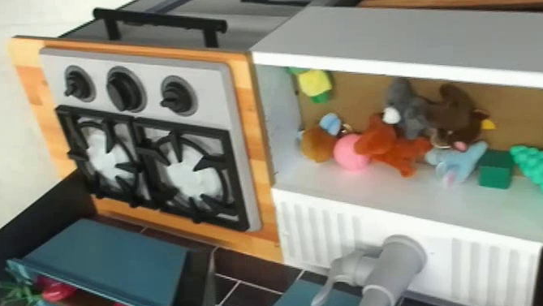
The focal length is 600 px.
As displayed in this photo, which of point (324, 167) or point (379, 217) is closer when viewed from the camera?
point (379, 217)

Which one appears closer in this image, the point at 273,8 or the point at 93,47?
the point at 93,47

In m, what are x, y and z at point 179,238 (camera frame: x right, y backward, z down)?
(-0.129, -0.834, 0.121)

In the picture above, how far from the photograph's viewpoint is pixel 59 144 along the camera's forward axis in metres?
0.900

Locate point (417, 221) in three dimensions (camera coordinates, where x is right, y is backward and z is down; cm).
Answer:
(15.4, -62.0, 7.3)

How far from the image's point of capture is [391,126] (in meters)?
0.718

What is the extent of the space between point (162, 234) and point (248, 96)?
10.59 inches

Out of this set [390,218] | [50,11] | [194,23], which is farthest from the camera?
[50,11]

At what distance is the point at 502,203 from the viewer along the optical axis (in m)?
0.618

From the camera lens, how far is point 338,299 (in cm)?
65.9

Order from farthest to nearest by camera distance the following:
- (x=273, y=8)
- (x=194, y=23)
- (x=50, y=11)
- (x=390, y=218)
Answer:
(x=50, y=11) > (x=273, y=8) > (x=194, y=23) > (x=390, y=218)

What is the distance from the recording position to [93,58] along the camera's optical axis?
29.09 inches

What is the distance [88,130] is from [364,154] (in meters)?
0.372

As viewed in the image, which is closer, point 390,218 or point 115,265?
point 390,218

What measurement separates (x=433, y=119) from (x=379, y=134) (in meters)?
0.065

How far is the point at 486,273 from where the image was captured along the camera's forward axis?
605mm

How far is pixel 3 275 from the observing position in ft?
2.572

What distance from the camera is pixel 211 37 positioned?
0.743 meters

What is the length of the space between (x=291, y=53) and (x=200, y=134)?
0.154 metres

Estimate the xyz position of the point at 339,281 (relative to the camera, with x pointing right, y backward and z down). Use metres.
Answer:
(0.077, -0.664, 0.146)

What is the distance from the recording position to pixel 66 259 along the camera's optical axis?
2.534ft

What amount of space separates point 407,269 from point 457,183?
118 millimetres

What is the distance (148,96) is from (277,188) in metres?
0.191
